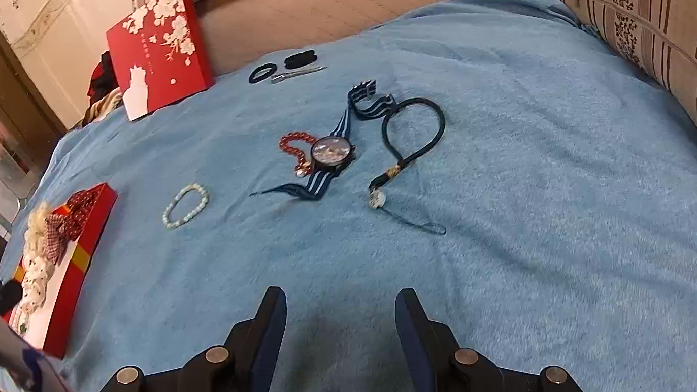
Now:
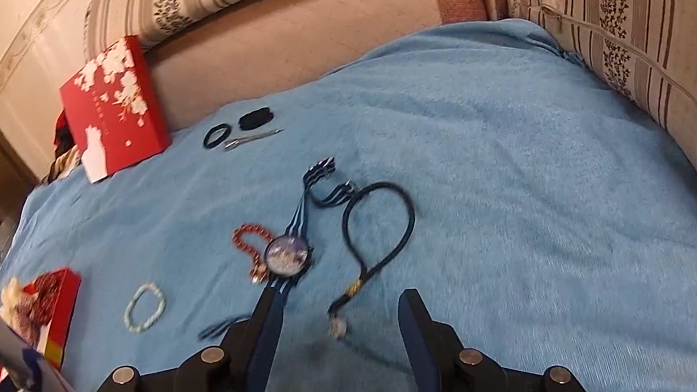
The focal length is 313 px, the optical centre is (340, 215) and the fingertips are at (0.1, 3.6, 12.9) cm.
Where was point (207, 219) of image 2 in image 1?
[255, 129]
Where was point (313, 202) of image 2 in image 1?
[356, 114]
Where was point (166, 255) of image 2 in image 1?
[213, 160]
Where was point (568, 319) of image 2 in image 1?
[581, 205]
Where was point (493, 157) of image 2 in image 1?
[512, 87]
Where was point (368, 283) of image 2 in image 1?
[405, 170]
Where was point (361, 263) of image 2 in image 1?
[398, 156]
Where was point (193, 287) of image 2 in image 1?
[237, 183]
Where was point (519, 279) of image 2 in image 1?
[536, 173]
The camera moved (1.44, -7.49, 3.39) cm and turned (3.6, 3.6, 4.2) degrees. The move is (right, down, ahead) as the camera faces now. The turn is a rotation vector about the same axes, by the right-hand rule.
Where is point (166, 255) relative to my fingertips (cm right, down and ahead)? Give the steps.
Match in image 1: (213, 160)
Lens distortion: too large to triangulate
Depth ~ 30.7 cm
Right of the camera ~ -19.2 cm
Down from the camera ~ 4.4 cm
From the fingertips = (right, down, depth) - fingertips = (-19.2, 4.4, 30.7) - (0.1, 3.6, 12.9) = (-19.3, 0.8, 17.8) cm
Between the fingers? no
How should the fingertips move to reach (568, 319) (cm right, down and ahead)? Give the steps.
Match in image 1: (581, 205)
Lens distortion: too large to triangulate
Depth ~ 15.4 cm
Right of the camera ~ 14.8 cm
Down from the camera ~ 6.7 cm
From the fingertips = (right, down, depth) - fingertips = (14.8, 6.7, 15.4) - (0.1, 3.6, 12.9) = (14.7, 3.1, 2.5) cm
Between the fingers? no
